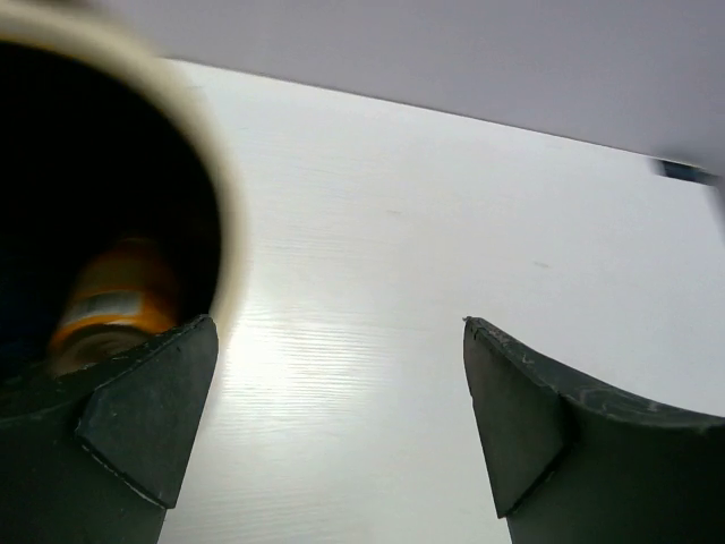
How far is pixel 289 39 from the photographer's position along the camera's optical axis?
1.608 ft

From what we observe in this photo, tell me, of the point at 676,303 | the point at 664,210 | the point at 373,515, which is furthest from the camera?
the point at 664,210

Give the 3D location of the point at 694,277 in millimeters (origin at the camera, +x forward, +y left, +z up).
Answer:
(650, -504, -1)

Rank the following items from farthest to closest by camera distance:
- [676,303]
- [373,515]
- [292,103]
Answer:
[676,303]
[292,103]
[373,515]

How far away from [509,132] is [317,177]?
1.008 ft

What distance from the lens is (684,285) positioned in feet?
2.090

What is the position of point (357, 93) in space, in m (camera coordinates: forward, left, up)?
(0.571, -0.004, 0.235)

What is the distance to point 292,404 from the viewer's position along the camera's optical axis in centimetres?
41.5

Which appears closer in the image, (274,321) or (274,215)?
(274,321)

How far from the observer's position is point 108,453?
0.086 metres

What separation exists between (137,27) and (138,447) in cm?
51.2

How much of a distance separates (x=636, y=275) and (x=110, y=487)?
688mm

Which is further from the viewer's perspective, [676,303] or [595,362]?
[676,303]

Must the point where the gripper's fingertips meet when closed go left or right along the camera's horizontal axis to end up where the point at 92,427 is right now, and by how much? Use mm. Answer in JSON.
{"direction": "left", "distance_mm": 43}

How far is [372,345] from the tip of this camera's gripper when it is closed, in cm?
31.5

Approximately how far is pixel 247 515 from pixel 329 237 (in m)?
0.277

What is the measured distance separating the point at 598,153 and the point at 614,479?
74.1 cm

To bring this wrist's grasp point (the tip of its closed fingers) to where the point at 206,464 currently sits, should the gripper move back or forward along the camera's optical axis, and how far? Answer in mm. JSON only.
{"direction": "forward", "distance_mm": 227}

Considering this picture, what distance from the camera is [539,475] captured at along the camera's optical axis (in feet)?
0.281

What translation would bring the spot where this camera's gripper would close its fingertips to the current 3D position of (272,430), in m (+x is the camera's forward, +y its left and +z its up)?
(0.252, 0.068, -0.122)

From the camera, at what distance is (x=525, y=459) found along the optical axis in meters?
0.094

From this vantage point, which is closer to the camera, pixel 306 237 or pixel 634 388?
pixel 306 237

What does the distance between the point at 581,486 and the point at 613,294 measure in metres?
0.604

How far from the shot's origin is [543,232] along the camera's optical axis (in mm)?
587

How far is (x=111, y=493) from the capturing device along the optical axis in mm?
87

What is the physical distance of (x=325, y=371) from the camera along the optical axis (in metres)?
0.435

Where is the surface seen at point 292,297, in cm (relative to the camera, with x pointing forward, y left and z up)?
(45.2, 6.2, -2.1)
